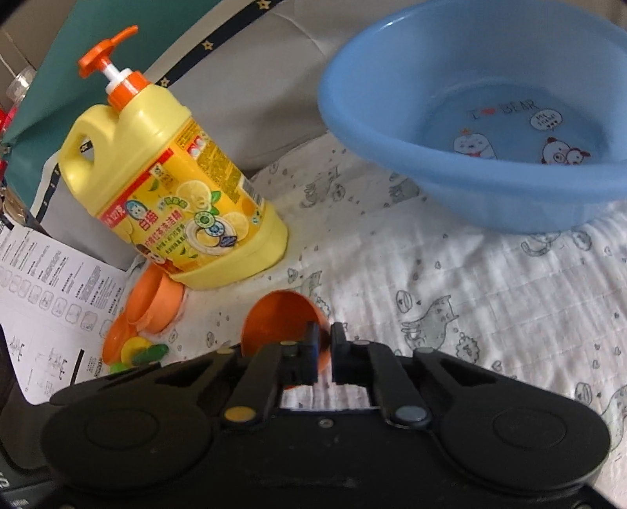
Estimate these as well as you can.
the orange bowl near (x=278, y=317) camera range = 0.165 metres
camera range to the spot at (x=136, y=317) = 0.315 metres
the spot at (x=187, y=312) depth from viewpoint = 0.299 metres
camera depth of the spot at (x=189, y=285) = 0.298 metres
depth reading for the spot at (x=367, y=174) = 0.259 metres
